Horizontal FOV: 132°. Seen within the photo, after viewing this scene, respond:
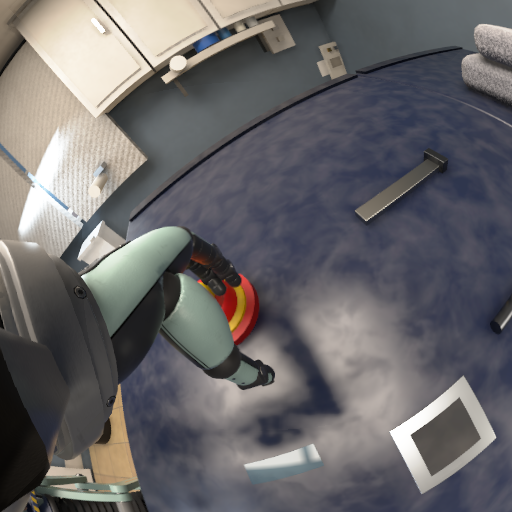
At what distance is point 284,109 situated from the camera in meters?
0.518

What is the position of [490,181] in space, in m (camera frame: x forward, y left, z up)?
(0.166, -0.316, 0.100)

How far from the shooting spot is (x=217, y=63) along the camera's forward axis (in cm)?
133.7

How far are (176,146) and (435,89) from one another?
1928mm

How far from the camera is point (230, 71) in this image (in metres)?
1.421

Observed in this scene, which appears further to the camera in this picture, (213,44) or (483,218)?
(213,44)

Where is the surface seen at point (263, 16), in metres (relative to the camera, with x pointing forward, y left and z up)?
(1.096, -0.064, 2.041)

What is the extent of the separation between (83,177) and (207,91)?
4.190 ft

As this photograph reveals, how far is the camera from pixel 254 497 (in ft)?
0.407

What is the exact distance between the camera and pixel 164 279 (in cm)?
8.4

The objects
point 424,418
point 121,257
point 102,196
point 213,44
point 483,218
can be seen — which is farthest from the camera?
point 102,196

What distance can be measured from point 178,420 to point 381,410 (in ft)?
0.732

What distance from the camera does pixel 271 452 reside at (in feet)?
0.494

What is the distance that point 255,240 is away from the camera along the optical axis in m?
0.304

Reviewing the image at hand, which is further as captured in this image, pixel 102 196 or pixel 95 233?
pixel 95 233

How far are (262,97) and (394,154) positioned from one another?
1917mm

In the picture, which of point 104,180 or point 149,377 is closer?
point 149,377

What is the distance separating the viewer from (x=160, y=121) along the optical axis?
60.24 inches

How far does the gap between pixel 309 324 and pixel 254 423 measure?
0.116 metres

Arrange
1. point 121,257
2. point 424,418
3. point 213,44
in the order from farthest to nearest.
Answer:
1. point 213,44
2. point 424,418
3. point 121,257

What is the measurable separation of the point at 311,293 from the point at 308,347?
0.057 meters

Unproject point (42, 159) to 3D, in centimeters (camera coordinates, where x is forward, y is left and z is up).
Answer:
(110.1, 176.7, 79.9)

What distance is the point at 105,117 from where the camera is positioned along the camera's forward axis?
1.177 m
